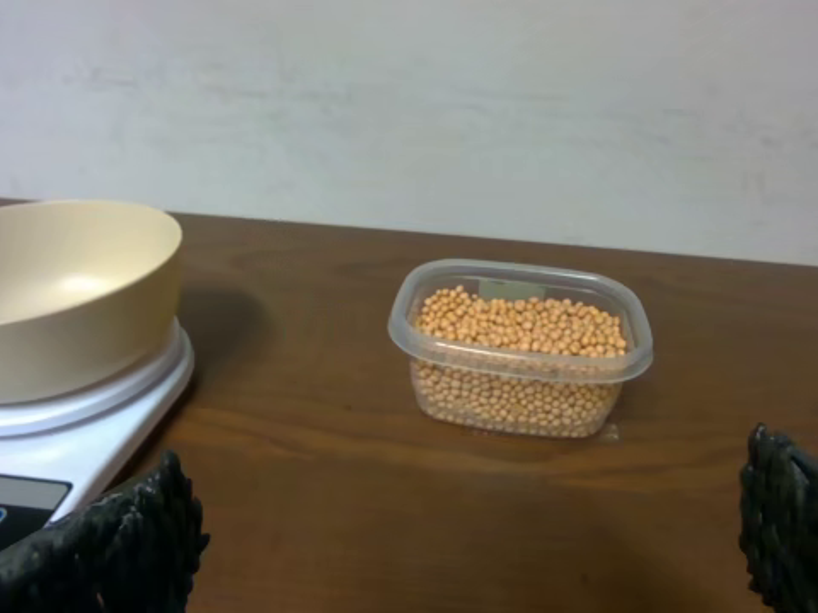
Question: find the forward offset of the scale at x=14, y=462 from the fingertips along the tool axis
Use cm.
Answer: 14.9 cm

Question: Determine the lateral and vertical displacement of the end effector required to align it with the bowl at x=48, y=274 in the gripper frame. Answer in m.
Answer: Left 0.285 m, down 0.069 m

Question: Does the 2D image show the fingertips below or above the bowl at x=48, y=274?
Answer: Below

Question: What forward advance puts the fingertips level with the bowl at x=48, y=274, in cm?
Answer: 28.2 cm

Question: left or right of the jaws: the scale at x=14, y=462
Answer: Left

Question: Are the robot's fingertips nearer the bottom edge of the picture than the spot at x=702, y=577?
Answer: No

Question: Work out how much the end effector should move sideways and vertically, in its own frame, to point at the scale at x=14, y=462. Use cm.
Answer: Left 22.8 cm, down 12.0 cm

